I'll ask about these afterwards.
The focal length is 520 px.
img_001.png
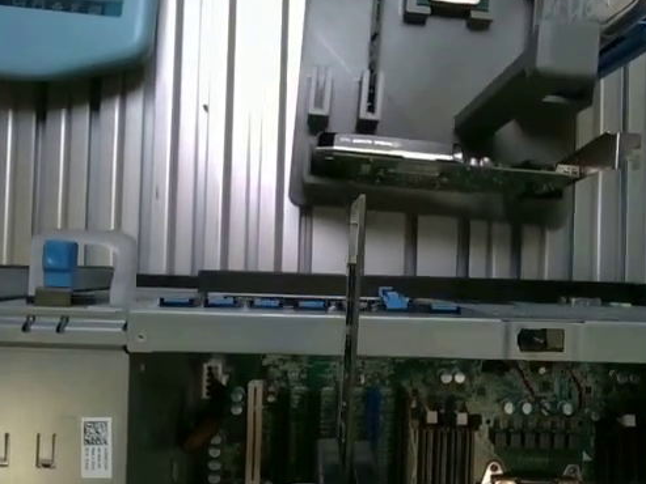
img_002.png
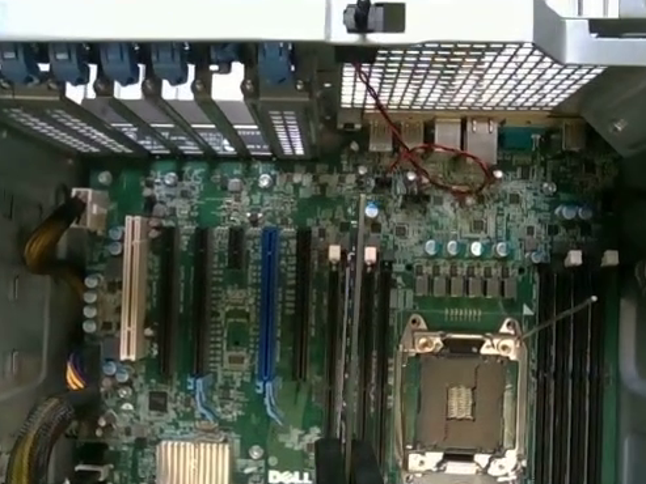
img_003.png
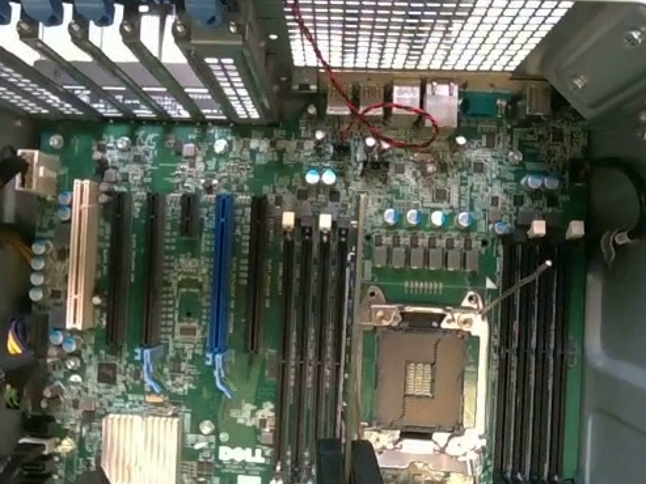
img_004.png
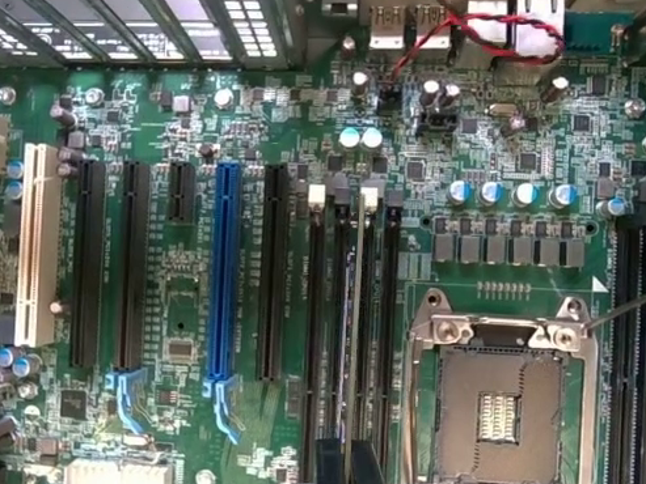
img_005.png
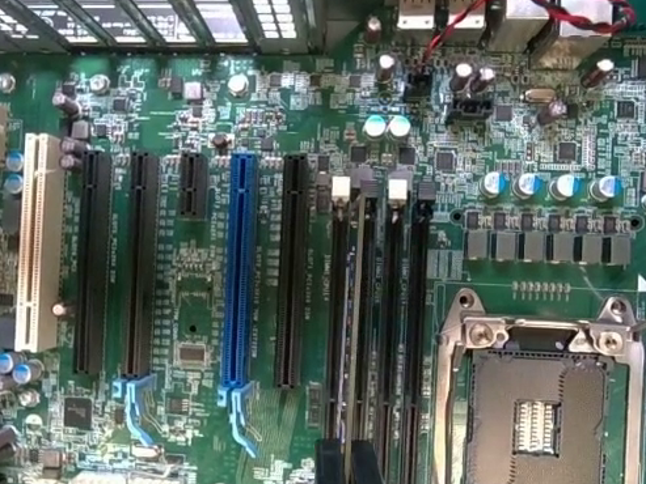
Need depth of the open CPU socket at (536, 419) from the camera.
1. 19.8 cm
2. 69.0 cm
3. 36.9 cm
1
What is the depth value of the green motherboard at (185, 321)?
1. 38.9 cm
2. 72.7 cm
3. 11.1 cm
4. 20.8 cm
4
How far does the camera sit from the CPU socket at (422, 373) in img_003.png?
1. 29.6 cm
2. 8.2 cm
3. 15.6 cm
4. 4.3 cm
1
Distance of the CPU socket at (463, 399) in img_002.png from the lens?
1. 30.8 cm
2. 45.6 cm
1
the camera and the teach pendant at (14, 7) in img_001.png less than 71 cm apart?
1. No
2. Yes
2
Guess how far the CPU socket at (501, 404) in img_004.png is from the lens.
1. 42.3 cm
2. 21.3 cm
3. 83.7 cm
2
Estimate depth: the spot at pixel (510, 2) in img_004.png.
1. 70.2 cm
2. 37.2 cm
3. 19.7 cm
3
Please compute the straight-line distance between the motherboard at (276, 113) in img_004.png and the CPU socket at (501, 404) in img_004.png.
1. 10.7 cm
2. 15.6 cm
2
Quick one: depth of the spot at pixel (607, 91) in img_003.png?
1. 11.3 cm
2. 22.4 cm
2
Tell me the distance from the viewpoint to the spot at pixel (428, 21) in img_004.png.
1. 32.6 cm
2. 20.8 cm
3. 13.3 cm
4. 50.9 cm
2
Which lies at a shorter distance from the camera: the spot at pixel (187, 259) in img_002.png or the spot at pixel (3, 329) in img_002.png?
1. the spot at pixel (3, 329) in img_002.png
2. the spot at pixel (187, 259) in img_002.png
1
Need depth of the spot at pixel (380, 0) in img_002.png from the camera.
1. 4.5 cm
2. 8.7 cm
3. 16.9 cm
3
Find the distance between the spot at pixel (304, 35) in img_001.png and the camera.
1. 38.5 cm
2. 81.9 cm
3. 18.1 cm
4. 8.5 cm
1
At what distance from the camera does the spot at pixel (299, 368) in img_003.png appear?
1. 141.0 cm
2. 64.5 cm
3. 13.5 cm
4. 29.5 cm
4
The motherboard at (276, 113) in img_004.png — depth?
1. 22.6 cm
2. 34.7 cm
1
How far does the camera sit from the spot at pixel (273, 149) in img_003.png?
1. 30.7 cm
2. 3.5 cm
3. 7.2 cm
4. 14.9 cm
1
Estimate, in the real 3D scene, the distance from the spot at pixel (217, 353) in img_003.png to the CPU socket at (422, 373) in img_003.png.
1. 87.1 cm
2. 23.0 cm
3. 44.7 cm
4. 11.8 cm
4
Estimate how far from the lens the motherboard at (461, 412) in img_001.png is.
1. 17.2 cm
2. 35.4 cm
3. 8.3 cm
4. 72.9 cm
2
